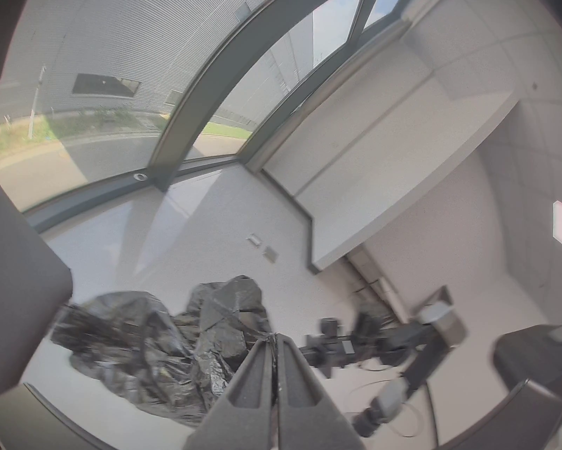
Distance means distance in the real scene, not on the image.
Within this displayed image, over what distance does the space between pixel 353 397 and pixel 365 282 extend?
7.074ft

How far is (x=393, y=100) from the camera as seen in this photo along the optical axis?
1.979 m

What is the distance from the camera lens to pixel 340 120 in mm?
2236

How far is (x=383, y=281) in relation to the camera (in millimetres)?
2169

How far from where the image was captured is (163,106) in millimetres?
697

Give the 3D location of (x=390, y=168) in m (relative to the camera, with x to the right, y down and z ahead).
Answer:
(1.266, -0.671, 1.913)

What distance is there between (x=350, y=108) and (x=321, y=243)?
1847 mm

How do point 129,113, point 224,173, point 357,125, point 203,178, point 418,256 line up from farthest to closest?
point 418,256 → point 357,125 → point 224,173 → point 203,178 → point 129,113

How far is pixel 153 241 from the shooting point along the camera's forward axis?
2.481 ft

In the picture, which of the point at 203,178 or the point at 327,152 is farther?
the point at 327,152

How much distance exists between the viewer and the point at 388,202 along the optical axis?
4.797 ft

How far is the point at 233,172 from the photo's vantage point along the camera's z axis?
6.570 feet

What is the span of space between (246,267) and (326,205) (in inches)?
74.62

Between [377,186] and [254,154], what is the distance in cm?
157.0

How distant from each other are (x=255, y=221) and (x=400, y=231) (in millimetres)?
2358

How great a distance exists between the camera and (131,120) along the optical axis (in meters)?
0.587

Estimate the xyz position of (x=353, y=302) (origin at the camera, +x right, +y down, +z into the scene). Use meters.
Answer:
(0.962, 0.983, 2.157)

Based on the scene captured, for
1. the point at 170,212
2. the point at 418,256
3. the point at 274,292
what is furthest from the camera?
the point at 418,256

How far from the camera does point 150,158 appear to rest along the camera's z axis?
904mm

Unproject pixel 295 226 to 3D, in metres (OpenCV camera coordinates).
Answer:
(0.185, 0.024, 2.279)

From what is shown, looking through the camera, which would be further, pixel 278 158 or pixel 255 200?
pixel 278 158

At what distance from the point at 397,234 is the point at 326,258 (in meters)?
1.714

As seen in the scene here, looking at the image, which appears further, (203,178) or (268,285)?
(203,178)
